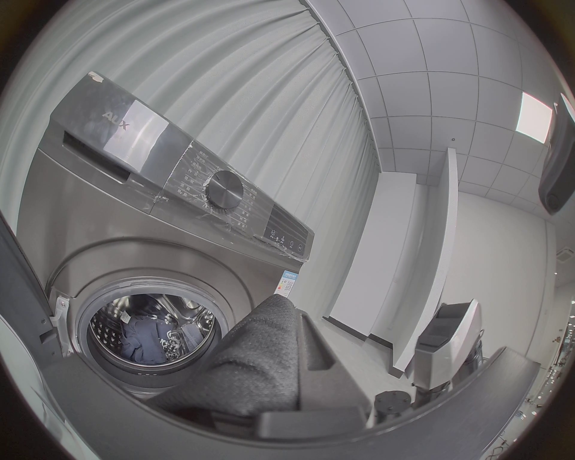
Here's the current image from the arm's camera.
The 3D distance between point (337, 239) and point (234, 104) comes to 1.63 meters.
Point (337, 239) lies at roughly 1.80 meters from the camera.
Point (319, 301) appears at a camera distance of 1.91 meters.
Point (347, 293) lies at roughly 2.27 meters from the camera.
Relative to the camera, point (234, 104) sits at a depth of 0.66 meters.
